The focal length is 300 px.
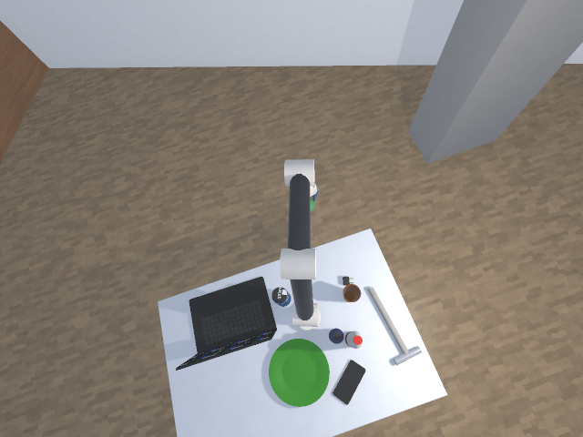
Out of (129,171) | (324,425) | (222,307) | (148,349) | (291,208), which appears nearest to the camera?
(291,208)

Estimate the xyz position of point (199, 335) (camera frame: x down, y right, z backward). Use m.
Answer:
(0.501, -0.395, -1.272)

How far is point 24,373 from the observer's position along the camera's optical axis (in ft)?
6.435

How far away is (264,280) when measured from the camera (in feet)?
4.403

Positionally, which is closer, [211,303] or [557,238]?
[211,303]

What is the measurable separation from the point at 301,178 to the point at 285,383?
0.828m

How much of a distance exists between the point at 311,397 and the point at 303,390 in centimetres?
3.8

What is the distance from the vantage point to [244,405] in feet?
3.840

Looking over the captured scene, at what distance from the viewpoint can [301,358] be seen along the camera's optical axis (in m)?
1.208

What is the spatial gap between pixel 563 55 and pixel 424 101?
2.284 feet

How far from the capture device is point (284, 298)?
3.824ft

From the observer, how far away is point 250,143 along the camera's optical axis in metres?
2.457

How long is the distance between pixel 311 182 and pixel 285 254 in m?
0.261

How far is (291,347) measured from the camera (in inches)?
48.01

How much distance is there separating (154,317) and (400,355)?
1603 mm

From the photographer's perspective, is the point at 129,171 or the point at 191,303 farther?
the point at 129,171

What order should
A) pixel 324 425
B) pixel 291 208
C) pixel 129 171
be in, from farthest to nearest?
pixel 129 171 > pixel 324 425 > pixel 291 208

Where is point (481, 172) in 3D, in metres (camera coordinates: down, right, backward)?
(-0.335, 1.382, -2.164)

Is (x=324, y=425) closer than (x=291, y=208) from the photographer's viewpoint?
No

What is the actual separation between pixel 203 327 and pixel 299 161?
844 millimetres

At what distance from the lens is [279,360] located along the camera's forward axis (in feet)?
3.960

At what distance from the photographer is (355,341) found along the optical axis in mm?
1004

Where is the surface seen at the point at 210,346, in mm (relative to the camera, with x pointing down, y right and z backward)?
(538, -339, -1251)
